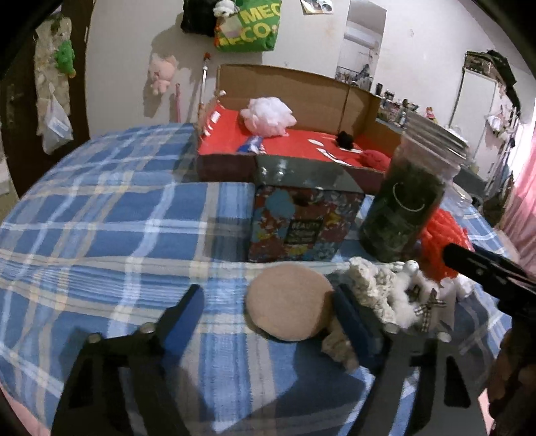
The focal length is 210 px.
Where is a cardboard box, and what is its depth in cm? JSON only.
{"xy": [308, 202], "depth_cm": 11.2}
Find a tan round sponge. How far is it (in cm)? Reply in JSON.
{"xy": [289, 298], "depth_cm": 11.3}
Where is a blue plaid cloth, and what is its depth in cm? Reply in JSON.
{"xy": [107, 242], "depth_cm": 13.1}
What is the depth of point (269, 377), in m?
0.088
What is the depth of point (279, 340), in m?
0.105
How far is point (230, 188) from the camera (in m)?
0.200
